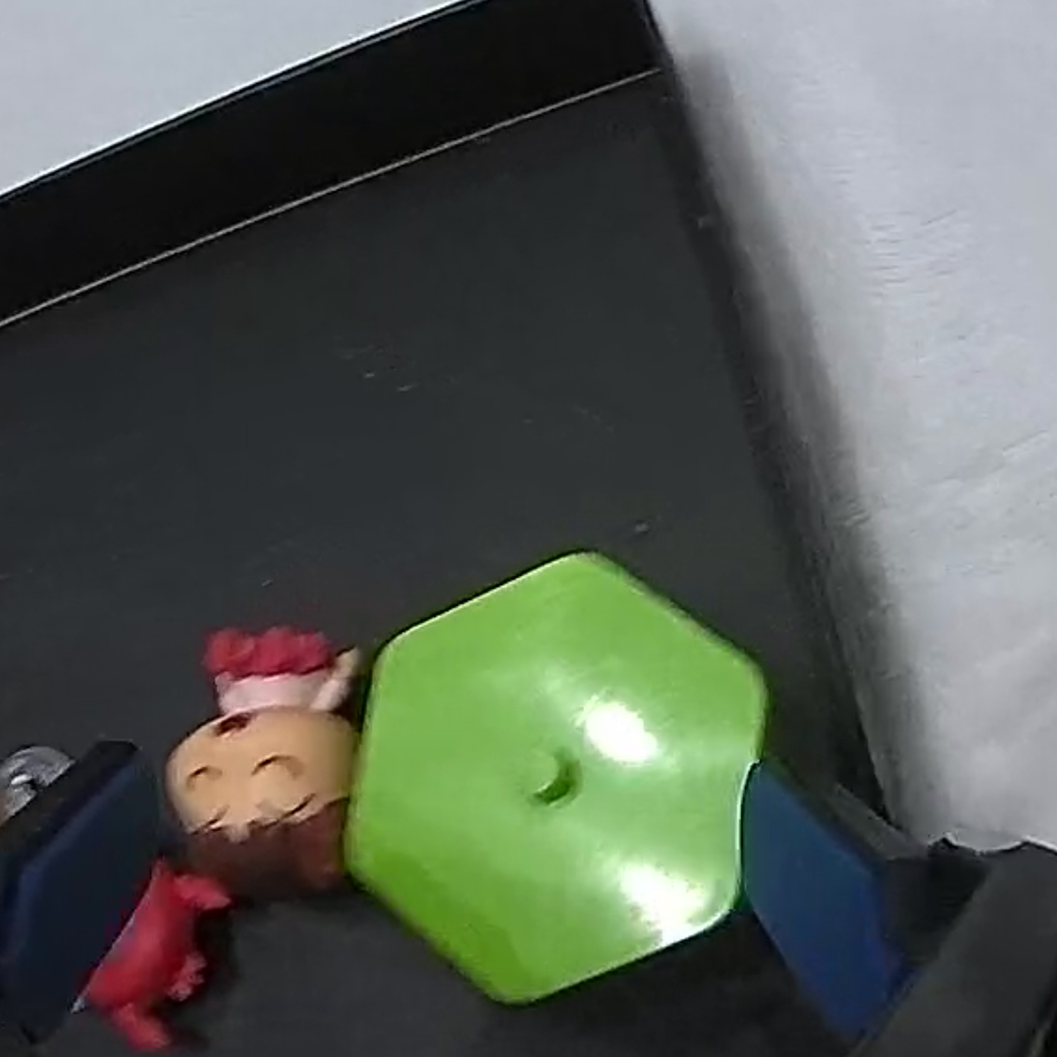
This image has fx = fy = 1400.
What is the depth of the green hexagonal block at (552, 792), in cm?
18.2
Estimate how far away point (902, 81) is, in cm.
23.8
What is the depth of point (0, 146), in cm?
33.2
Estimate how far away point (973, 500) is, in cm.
20.9
